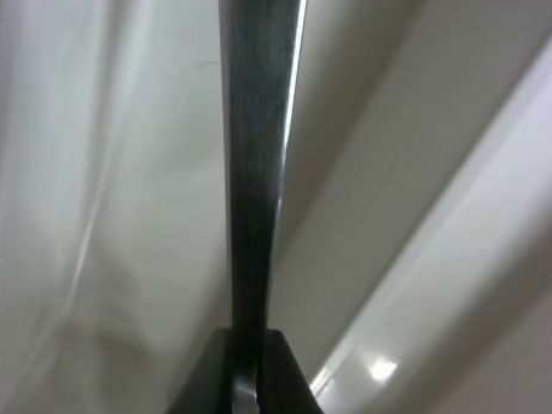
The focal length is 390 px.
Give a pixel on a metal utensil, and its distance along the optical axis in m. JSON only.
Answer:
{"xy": [254, 169], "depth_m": 0.062}

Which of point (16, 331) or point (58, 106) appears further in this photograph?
point (16, 331)

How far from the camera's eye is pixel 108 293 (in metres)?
0.160

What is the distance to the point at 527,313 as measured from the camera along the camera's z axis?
167mm

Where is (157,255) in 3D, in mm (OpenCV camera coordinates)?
(-47, 19, 153)

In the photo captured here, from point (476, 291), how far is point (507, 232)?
0.091ft

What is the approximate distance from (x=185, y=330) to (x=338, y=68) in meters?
0.121

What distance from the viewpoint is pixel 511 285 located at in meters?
0.161

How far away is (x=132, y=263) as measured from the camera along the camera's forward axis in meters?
0.155

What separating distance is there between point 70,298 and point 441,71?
16.2 centimetres

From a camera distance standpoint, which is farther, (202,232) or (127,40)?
(202,232)

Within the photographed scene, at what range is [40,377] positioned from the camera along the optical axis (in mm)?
173

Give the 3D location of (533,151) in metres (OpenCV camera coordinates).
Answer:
(0.086, -0.019, 0.138)

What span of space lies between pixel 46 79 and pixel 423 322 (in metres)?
0.170

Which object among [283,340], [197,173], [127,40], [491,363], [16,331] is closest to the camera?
[283,340]

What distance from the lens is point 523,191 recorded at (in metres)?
0.144

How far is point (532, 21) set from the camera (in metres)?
0.120

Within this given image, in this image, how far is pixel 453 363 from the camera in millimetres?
180
